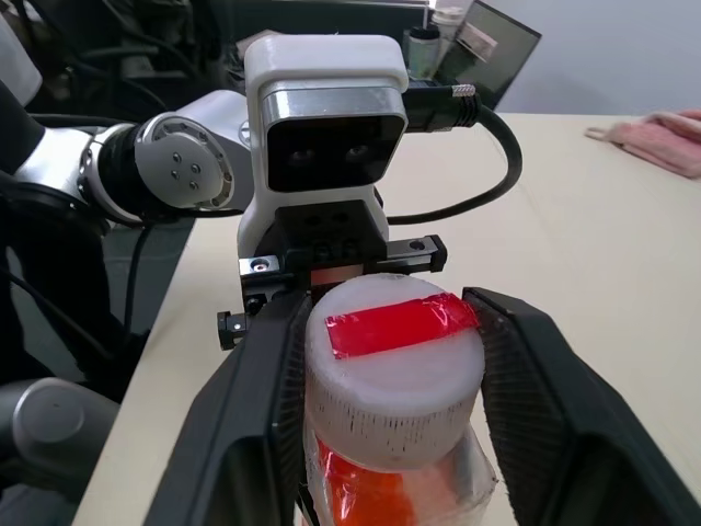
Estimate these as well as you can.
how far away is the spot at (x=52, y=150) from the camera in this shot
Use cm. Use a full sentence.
The z-distance from the camera to the spot at (x=52, y=150) is 28.7 cm.

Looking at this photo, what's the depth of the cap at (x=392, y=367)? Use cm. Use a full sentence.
From where the picture was taken, the cap at (x=392, y=367) is about 8.3 cm away.

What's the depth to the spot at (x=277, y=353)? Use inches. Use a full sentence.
The spot at (x=277, y=353) is at a depth of 2.8 in.

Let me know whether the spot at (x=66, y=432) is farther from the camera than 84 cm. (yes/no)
No.

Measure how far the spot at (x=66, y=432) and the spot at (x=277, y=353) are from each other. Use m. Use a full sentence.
A string stretched from the spot at (x=66, y=432) to the spot at (x=277, y=353) would measure 0.402 m.

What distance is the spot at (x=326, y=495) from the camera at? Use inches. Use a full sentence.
The spot at (x=326, y=495) lies at roughly 4.0 in from the camera.

